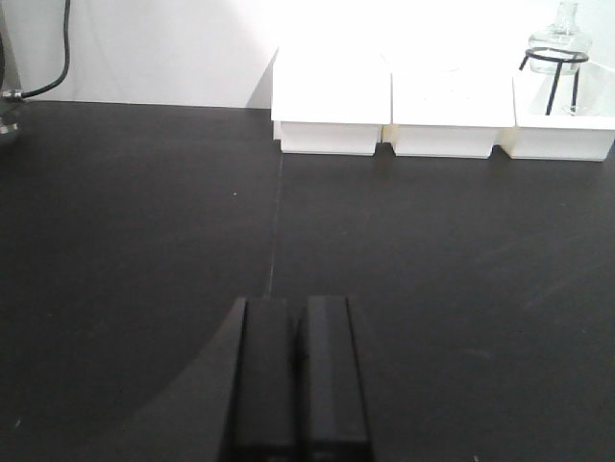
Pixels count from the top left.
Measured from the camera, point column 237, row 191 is 21.3 inches away.
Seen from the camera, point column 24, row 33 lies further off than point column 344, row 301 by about 25.9 inches.
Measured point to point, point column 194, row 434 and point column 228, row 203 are 17.8 inches apart.
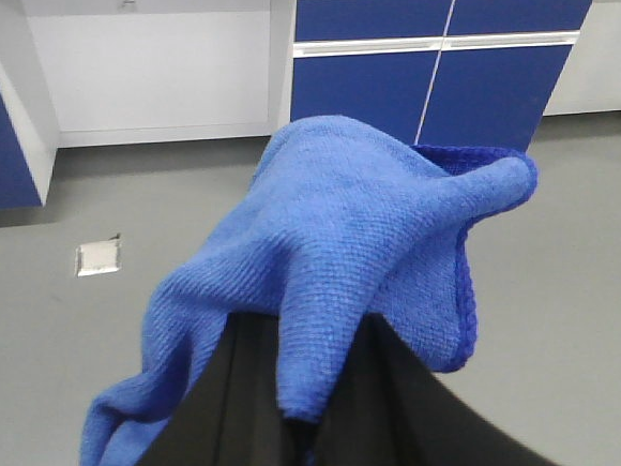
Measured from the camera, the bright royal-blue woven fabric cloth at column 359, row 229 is 4.1 inches away.
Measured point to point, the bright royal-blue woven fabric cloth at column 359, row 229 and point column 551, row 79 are 65.9 inches apart.
